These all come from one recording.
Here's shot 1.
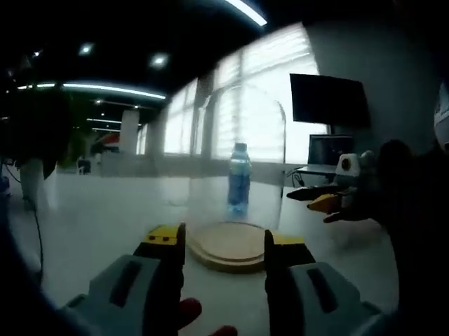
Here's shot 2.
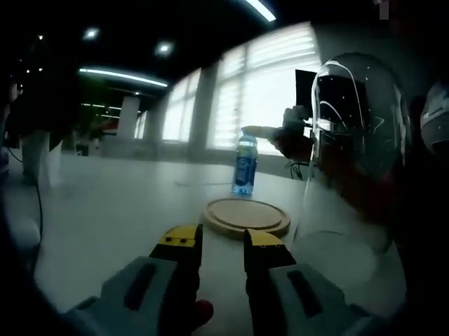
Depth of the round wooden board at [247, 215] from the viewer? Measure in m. about 0.26 m
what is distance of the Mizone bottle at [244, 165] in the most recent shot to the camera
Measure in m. about 0.45 m
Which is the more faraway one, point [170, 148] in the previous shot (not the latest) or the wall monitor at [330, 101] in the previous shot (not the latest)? point [170, 148] in the previous shot (not the latest)
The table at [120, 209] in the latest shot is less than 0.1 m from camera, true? no
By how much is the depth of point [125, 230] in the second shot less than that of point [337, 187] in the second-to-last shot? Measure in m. 0.10 m
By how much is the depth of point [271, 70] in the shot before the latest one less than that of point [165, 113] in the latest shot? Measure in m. 2.40 m
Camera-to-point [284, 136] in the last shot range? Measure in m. about 0.39 m
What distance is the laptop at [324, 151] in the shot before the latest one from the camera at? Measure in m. about 0.89 m
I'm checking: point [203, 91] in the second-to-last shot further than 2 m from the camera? yes
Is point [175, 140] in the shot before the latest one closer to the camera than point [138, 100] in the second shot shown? yes
